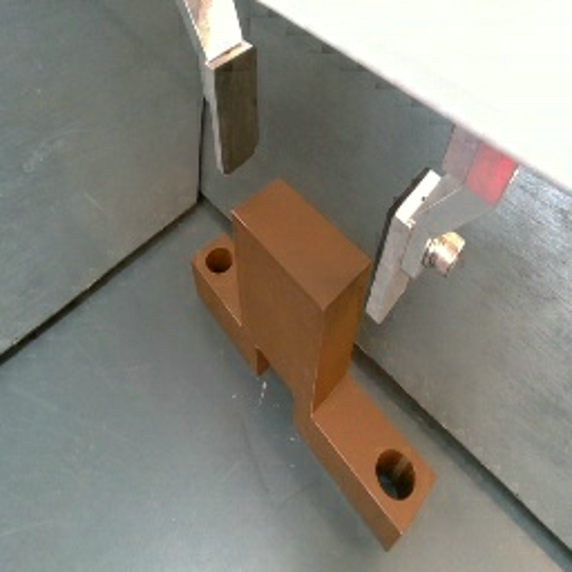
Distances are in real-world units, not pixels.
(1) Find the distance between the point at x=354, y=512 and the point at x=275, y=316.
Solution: Best guess: 3.8 inches.
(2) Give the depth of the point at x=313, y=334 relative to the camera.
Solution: The point at x=313, y=334 sits about 6.0 inches away.
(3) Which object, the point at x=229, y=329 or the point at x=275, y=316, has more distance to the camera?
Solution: My answer is the point at x=229, y=329.
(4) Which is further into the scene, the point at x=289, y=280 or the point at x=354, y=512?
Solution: It's the point at x=354, y=512.
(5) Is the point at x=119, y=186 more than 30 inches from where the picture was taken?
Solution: No
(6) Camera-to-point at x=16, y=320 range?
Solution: The camera is 9.5 inches from the point at x=16, y=320.
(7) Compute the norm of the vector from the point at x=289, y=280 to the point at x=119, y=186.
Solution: About 7.5 inches.
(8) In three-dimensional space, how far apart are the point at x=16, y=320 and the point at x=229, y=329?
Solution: About 5.8 inches apart.
